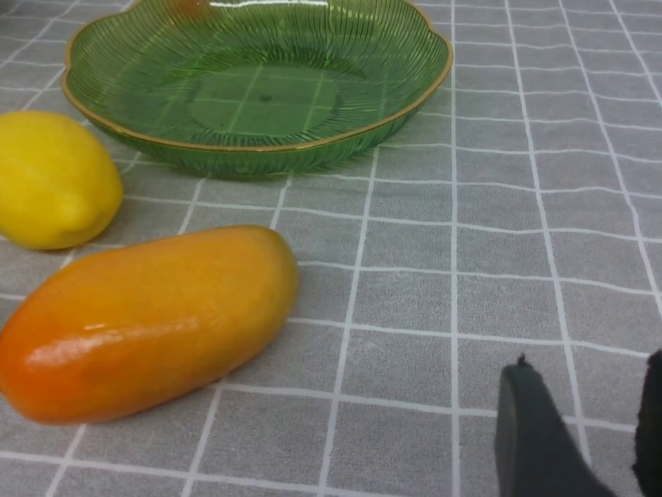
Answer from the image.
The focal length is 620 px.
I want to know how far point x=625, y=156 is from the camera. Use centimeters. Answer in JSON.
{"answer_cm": 38.4}
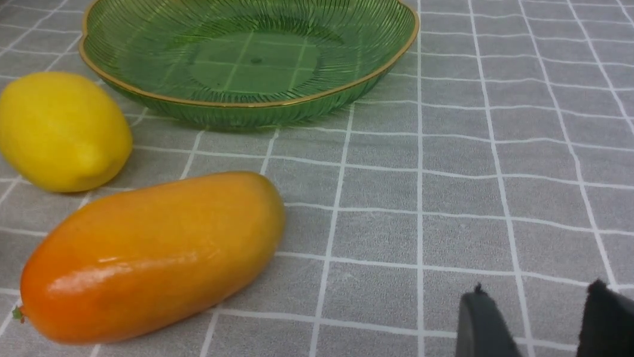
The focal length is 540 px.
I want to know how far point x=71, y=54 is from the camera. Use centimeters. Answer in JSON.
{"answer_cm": 44.8}
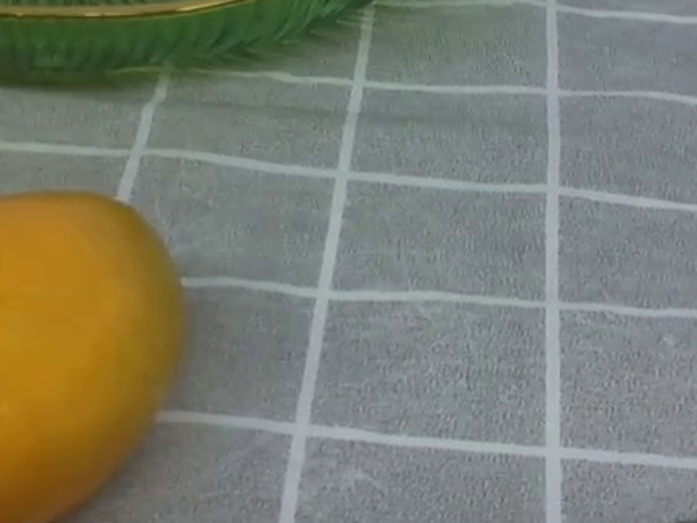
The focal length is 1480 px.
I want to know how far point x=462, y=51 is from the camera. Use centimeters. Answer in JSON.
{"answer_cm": 37.9}
